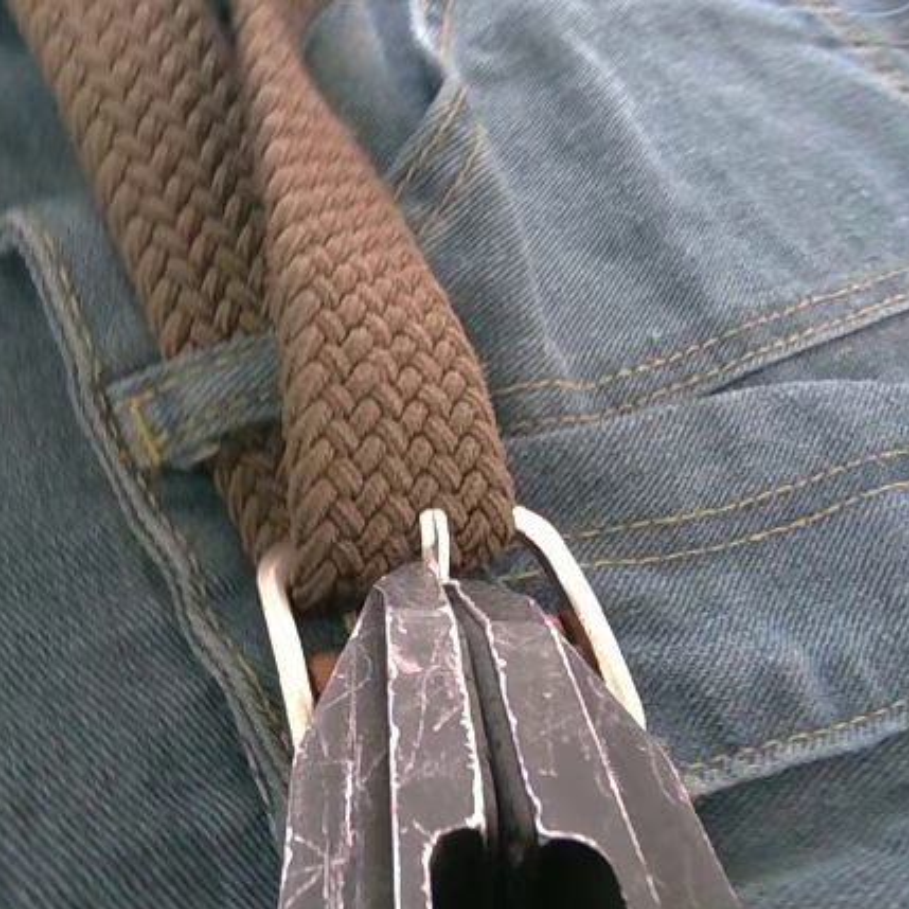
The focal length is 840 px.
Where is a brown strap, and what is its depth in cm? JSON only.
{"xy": [386, 414], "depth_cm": 10.2}
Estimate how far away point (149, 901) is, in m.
0.088
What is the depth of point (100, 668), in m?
0.100
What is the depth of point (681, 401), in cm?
14.4
